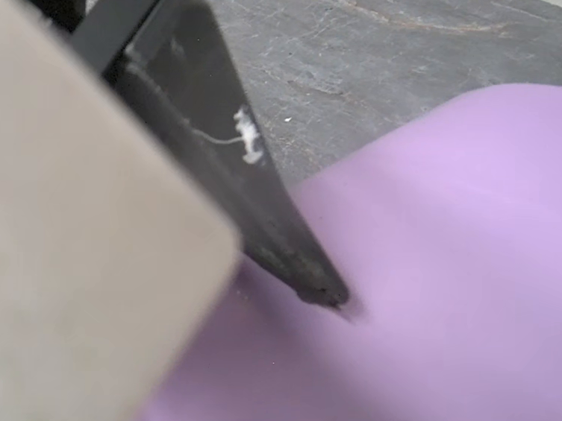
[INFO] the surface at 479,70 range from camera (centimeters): 40.3
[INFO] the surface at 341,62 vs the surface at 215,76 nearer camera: surface at 215,76
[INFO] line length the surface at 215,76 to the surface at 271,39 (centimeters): 32.7
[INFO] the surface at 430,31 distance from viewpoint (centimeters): 44.0
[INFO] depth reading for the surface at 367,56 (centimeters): 40.6
